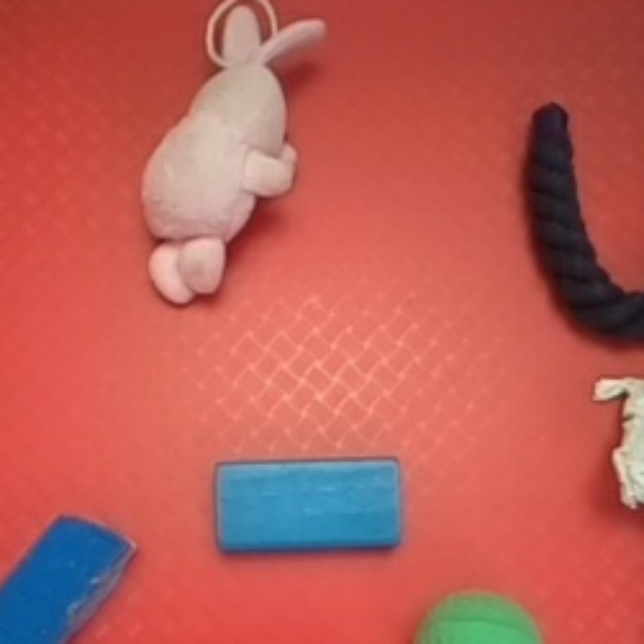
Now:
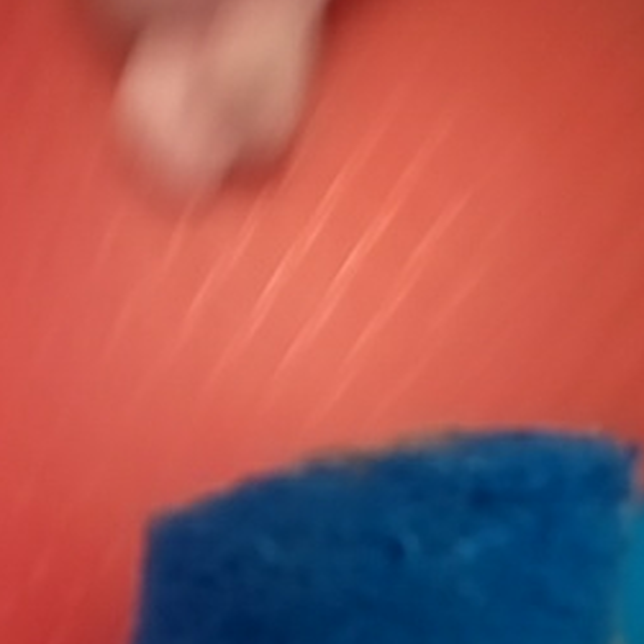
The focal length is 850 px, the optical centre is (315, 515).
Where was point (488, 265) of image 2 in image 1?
[317, 356]
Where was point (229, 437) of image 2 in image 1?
[192, 414]
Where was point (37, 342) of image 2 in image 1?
[116, 363]
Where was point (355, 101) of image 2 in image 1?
[268, 280]
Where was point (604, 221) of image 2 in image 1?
[373, 343]
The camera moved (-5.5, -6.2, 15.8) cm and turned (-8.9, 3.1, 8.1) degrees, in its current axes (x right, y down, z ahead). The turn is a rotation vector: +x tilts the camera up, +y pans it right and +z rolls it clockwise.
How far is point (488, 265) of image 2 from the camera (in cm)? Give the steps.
Same point in image 1: (317, 356)
Lens distortion: small
Corrected for the turn = (317, 356) rotated by (8.9, -3.1, -8.1) degrees = (237, 219)
Disparity in x = 237 - 488 = -251 px
Pixels from centre = 237 - 315 = -78 px
Depth = (focal length * move right - pixels from centre * move ahead) / disparity = (850 * (-5.5) - (-78) * 15.8) / (-251) = (-4675 - (-1232.4)) / (-251) = -3442.6 / (-251) = 13.7 cm
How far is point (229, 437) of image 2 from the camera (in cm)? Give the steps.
Same point in image 1: (192, 414)
Lens distortion: small
Corrected for the turn = (192, 414) rotated by (8.9, -3.1, -8.1) degrees = (117, 298)
Disparity in y = 298 - 437 = -139 px
Pixels from centre = 298 - 515 = -217 px
Depth = (focal length * move down - pixels from centre * move ahead) / disparity = (850 * (-6.2) - (-217) * 15.8) / (-139) = (-5270 - (-3428.6)) / (-139) = -1841.4 / (-139) = 13.2 cm
